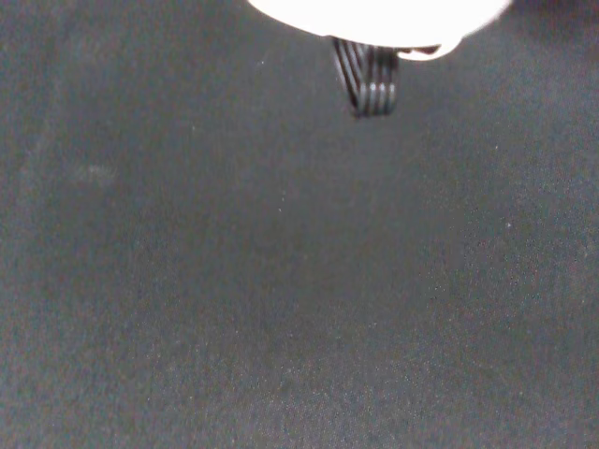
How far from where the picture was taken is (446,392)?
0.20m

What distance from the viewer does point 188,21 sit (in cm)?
23.4

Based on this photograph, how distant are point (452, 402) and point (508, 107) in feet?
0.36

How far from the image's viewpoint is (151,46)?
23.4cm

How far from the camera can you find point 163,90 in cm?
23.1

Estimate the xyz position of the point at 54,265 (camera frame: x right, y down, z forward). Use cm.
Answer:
(-9.8, 1.6, 22.8)

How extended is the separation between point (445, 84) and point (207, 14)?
9.9 cm

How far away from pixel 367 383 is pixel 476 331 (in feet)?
0.14

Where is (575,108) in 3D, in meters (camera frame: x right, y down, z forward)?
(0.100, -0.043, 0.211)

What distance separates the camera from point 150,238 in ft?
0.74

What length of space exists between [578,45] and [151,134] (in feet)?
0.55

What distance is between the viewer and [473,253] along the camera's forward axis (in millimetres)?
209

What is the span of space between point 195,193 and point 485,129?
113mm

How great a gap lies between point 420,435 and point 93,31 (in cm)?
20.4

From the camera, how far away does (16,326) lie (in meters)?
0.23

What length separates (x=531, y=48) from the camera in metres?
0.21

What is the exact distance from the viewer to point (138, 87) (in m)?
0.23

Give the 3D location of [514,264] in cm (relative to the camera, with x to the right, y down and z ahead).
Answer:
(7.6, 1.4, 20.7)
